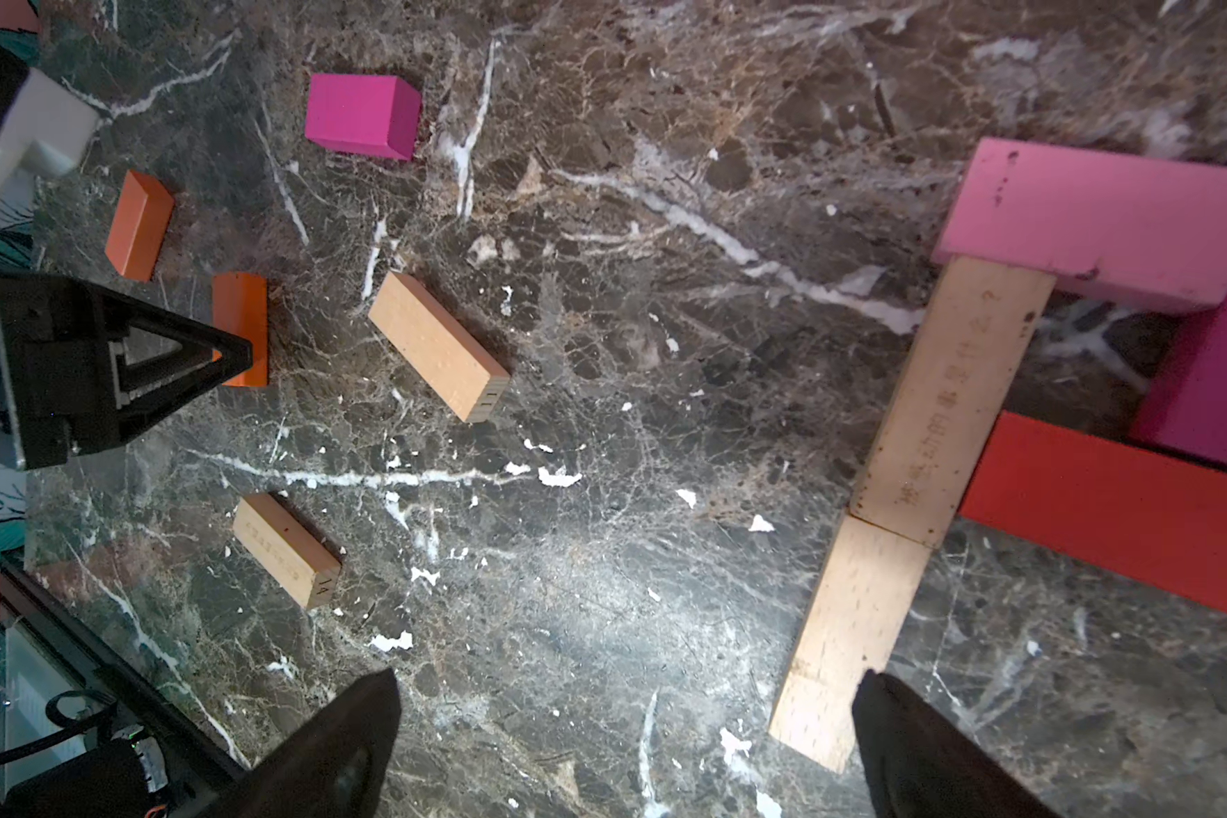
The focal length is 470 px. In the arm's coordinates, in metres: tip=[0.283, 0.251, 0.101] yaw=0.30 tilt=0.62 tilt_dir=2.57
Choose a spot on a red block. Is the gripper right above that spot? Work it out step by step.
Red block: pixel (1173, 523)
Spot straight below the gripper: (721, 573)
Gap right in the picture ≈ 0.114 m
Gap up in the picture ≈ 0.031 m
Picture right, in the arm's axes = (cos(yaw), sin(yaw)) = (cos(0.30), sin(0.30)) = (0.955, 0.296)
Picture up, in the arm's axes = (-sin(yaw), cos(yaw)) = (-0.296, 0.955)
Move = gap right × picture right + gap up × picture up = 0.114 × (0.955, 0.296) + 0.031 × (-0.296, 0.955) = (0.100, 0.063) m
New position = tip + move = (0.283, 0.251) + (0.100, 0.063) = (0.383, 0.314) m
Length of the move = √(0.100² + 0.063²) = 0.118 m
Lined up (within 0.02 m)? 0.118 ≥ 0.02, so no
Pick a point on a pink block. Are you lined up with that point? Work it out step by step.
Pink block: pixel (1140, 230)
Spot straight below the gripper: (721, 573)
Gap right in the picture ≈ 0.107 m
Gap up in the picture ≈ 0.098 m
Picture right, in the arm's axes = (cos(yaw), sin(yaw)) = (cos(0.30), sin(0.30)) = (0.955, 0.296)
Picture up, in the arm's axes = (-sin(yaw), cos(yaw)) = (-0.296, 0.955)
Move = gap right × picture right + gap up × picture up = 0.107 × (0.955, 0.296) + 0.098 × (-0.296, 0.955) = (0.073, 0.125) m
New position = tip + move = (0.283, 0.251) + (0.073, 0.125) = (0.356, 0.376) m
Length of the move = √(0.073² + 0.125²) = 0.145 m
Lined up (within 0.02 m)? 0.145 ≥ 0.02, so no
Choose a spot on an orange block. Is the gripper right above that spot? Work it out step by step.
Orange block: pixel (143, 213)
Spot straight below the gripper: (721, 573)
Gap right in the picture ≈ -0.374 m
Gap up in the picture ≈ 0.178 m
Picture right, in the arm's axes = (cos(yaw), sin(yaw)) = (cos(0.30), sin(0.30)) = (0.955, 0.296)
Picture up, in the arm's axes = (-sin(yaw), cos(yaw)) = (-0.296, 0.955)
Move = gap right × picture right + gap up × picture up = -0.374 × (0.955, 0.296) + 0.178 × (-0.296, 0.955) = (-0.410, 0.059) m
New position = tip + move = (0.283, 0.251) + (-0.410, 0.059) = (-0.127, 0.310) m
Length of the move = √((-0.410)² + 0.059²) = 0.414 m
Lined up (within 0.02 m)? 0.414 ≥ 0.02, so no
